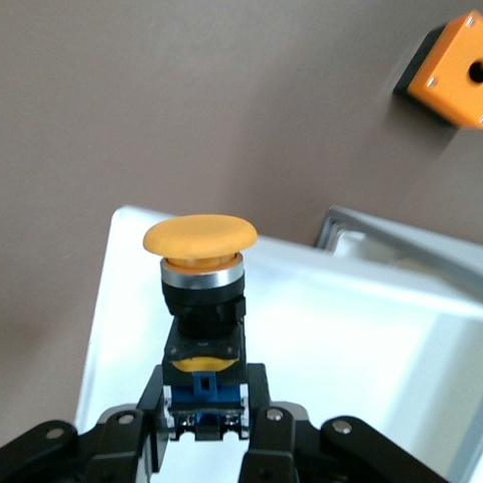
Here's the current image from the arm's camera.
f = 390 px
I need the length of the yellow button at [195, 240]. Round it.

4 centimetres

